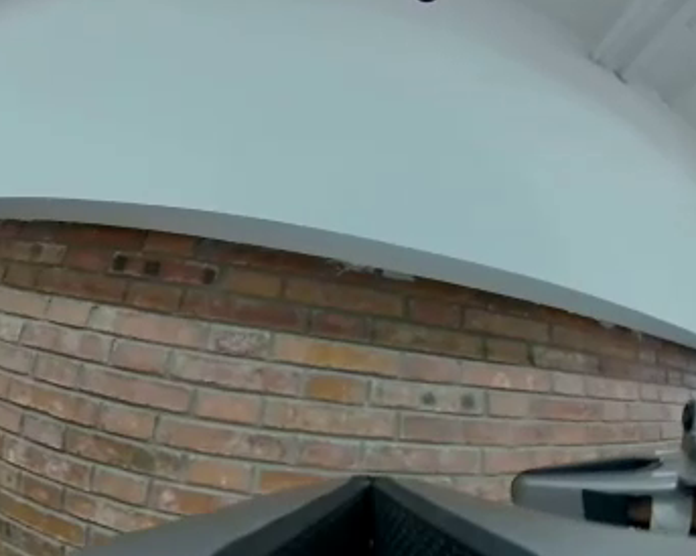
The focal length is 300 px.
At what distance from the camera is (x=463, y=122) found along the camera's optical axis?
24.61 inches

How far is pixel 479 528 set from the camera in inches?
2.14

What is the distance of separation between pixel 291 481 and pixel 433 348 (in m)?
0.355

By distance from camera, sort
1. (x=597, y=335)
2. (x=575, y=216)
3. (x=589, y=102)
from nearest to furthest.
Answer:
(x=575, y=216), (x=597, y=335), (x=589, y=102)

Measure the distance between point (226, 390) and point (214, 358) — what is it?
0.200 ft

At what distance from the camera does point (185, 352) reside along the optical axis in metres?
0.501

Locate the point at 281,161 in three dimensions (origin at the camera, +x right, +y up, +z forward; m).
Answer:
(-0.111, 0.195, 0.506)

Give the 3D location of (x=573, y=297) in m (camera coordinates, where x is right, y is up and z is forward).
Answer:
(0.460, -0.025, 0.538)

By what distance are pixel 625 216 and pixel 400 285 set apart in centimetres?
64.8

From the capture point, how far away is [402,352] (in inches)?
21.73

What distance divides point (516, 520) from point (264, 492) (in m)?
0.500

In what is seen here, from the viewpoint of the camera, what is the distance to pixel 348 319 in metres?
0.563

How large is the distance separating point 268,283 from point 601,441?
0.842m

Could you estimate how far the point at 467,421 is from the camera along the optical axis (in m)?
0.513

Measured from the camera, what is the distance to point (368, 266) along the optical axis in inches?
24.07

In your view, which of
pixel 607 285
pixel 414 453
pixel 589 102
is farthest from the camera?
pixel 589 102

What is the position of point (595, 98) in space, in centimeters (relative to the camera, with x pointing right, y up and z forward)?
(87.2, 70.1, 87.2)

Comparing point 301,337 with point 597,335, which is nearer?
point 301,337

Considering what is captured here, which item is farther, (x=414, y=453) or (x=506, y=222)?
(x=506, y=222)

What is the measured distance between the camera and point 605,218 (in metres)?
0.608

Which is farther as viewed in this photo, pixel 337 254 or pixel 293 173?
pixel 337 254

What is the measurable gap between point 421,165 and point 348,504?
1.839ft

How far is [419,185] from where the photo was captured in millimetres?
529
